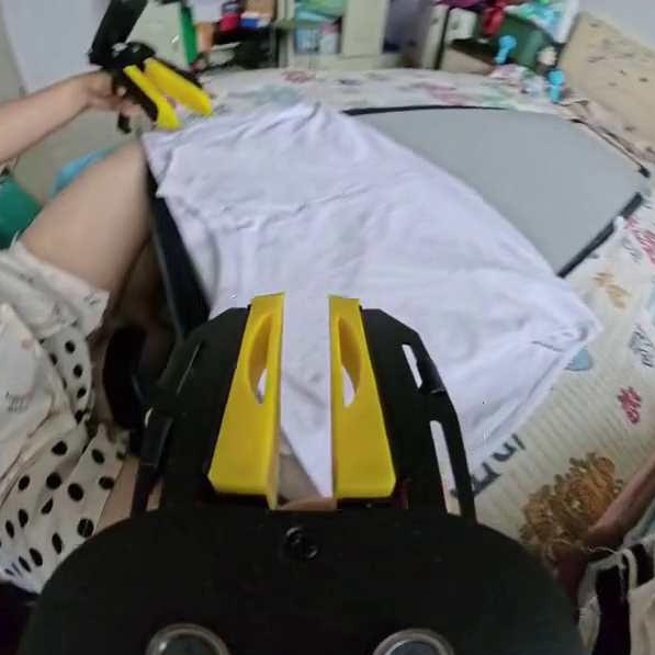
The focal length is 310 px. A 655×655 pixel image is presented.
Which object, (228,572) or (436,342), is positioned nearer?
(228,572)

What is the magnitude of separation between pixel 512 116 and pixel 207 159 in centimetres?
113.4

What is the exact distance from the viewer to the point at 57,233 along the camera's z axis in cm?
39.6

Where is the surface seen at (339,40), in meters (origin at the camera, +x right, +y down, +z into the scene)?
(0.201, -3.117, 2.489)

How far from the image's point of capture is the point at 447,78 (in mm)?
1162

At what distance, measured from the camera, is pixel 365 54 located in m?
2.70

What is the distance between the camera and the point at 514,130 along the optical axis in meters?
0.80

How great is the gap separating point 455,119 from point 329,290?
774mm

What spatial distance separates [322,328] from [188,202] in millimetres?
309

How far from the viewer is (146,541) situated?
4.3cm

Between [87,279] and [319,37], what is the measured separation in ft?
11.93

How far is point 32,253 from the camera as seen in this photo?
14.41 inches

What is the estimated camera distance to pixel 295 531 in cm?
4.9

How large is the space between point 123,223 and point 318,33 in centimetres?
350.4

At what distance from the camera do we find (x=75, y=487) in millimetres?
217

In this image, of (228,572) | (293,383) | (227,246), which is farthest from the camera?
(227,246)

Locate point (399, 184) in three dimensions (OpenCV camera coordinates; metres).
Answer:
(0.132, -0.250, 0.506)

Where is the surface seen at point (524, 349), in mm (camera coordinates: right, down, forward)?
(261, 32, 365)

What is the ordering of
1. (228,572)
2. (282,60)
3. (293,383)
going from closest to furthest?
1. (228,572)
2. (293,383)
3. (282,60)

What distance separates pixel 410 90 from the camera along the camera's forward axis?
91.6 cm

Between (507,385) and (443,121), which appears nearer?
(507,385)
